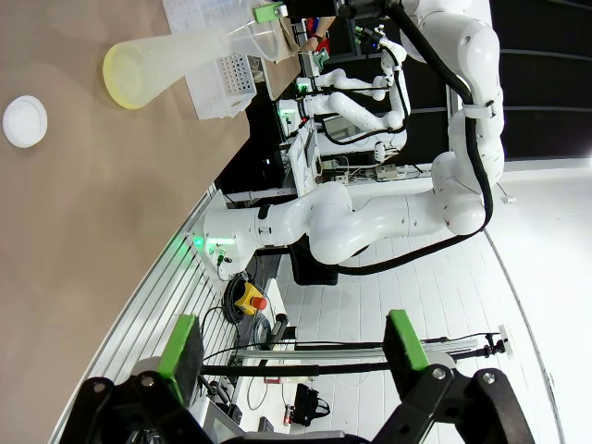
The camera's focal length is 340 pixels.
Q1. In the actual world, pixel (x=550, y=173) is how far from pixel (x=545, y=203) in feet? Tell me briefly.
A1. Approximately 3.2 feet.

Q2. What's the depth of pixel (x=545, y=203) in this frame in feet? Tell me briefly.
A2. That's 11.9 feet.

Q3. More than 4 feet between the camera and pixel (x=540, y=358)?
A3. yes

